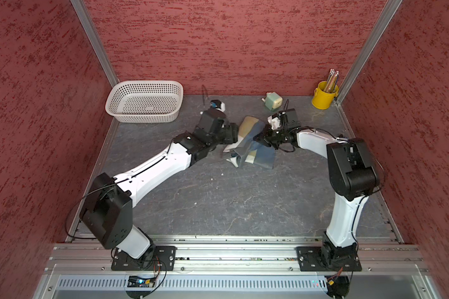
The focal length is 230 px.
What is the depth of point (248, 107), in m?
1.195
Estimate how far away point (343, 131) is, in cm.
110.2
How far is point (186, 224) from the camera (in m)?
0.825
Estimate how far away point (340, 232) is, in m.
0.617
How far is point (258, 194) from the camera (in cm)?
89.7
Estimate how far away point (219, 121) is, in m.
0.633
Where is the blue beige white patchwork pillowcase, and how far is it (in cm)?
(245, 149), 93.5 cm
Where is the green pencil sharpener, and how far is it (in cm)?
(272, 101), 112.3 cm
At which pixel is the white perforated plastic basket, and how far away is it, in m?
(156, 100), 1.211 m
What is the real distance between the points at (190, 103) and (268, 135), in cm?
48.9
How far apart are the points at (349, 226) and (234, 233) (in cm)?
37.9
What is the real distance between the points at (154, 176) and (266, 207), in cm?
53.6
